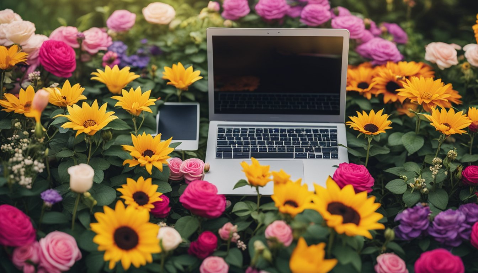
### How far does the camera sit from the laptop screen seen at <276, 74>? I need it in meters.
1.437

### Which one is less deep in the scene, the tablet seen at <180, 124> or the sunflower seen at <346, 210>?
sunflower

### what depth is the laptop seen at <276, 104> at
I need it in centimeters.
145.7

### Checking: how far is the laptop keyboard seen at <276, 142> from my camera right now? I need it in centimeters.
141.6

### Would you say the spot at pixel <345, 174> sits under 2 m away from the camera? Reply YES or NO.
YES

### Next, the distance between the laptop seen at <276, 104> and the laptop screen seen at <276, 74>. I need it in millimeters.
70

